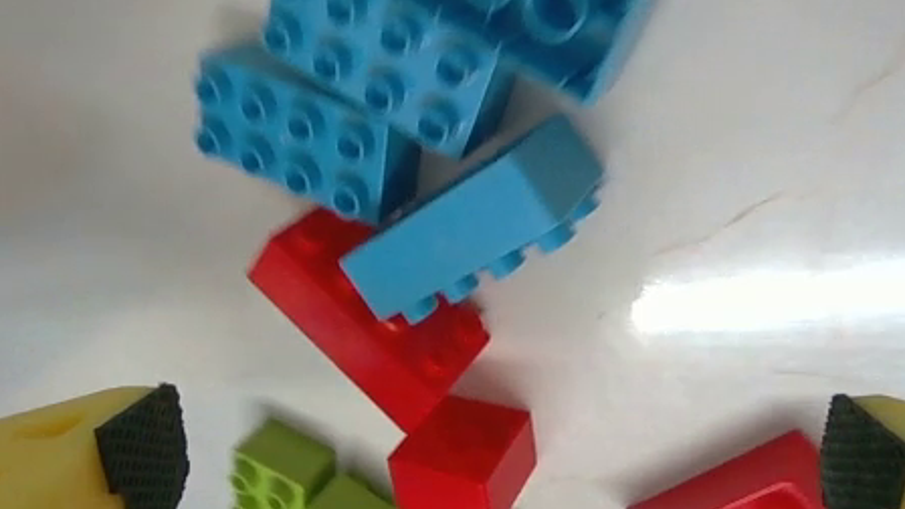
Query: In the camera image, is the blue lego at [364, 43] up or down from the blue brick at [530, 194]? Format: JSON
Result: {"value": "up"}
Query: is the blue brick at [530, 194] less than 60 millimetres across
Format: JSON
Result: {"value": true}
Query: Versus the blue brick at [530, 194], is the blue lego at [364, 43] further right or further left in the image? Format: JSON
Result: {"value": "left"}
